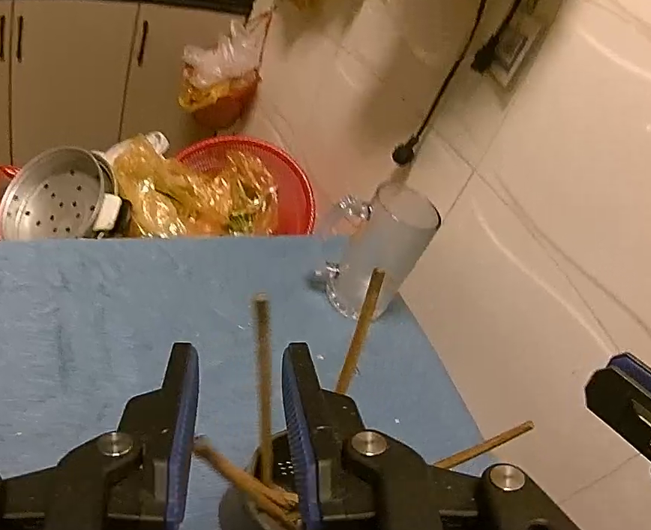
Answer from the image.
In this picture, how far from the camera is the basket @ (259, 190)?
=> Around 958 millimetres
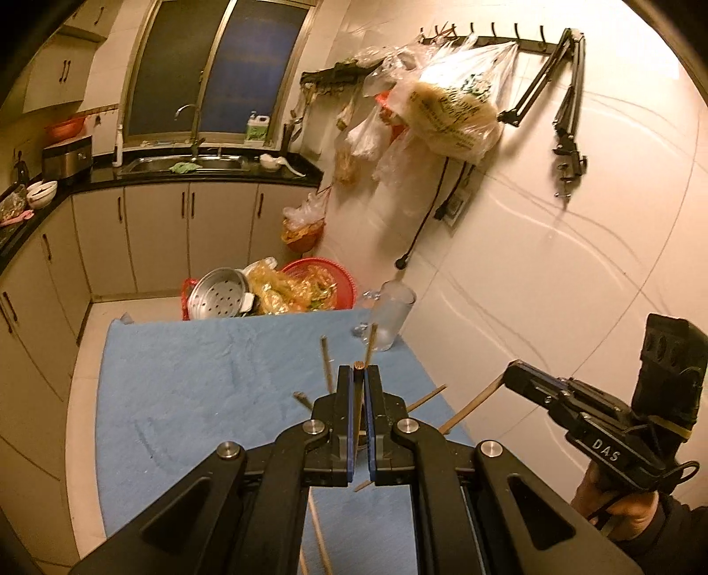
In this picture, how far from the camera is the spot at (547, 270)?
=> Around 449 millimetres
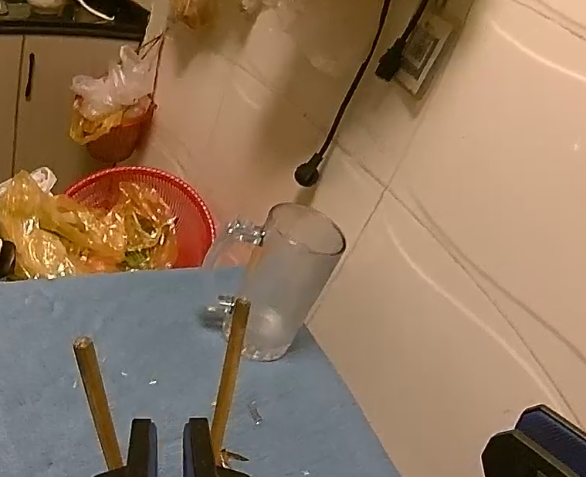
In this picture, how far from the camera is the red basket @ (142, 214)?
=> Around 894 millimetres
